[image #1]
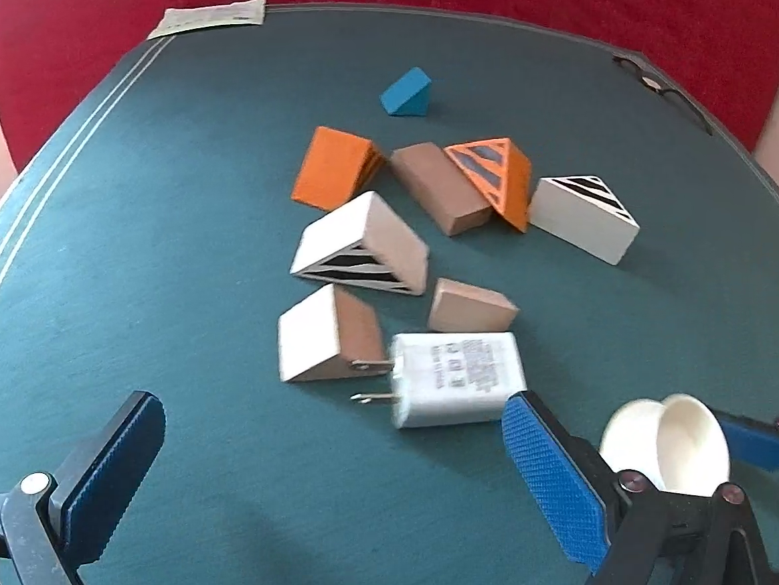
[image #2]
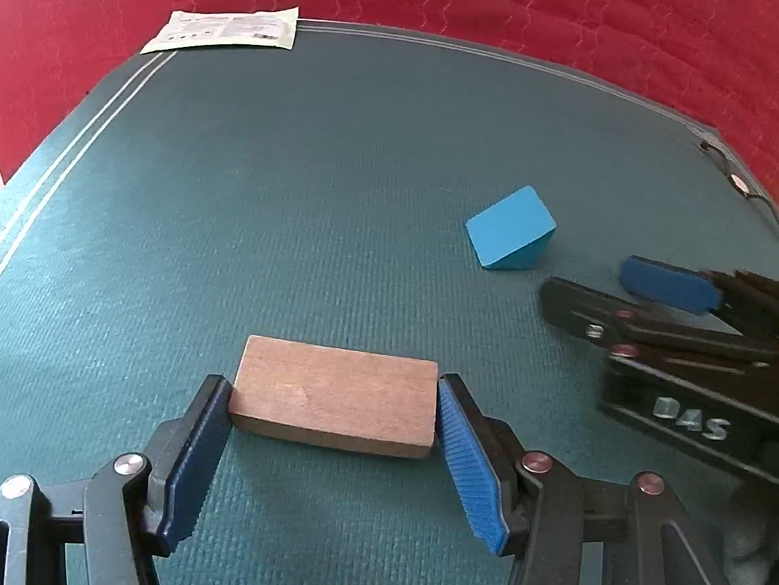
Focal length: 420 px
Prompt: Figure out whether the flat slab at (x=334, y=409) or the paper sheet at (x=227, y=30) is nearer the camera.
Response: Should be the flat slab.

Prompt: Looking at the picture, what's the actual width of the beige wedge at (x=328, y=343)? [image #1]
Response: It measures about 0.040 m.

